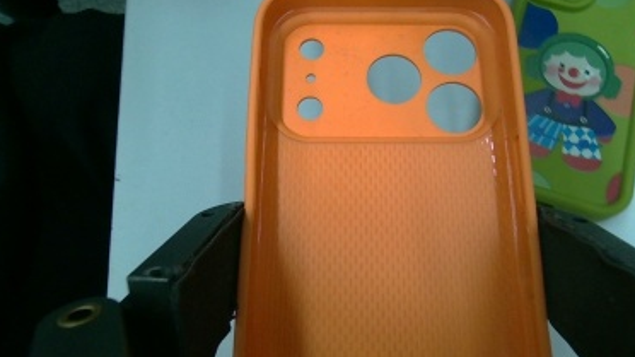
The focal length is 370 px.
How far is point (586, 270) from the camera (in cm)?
6.9
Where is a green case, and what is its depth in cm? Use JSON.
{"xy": [588, 29], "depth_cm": 19.6}
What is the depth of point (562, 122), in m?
0.181
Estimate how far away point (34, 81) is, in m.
0.274
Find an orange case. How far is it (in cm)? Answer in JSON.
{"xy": [391, 311], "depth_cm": 8.6}
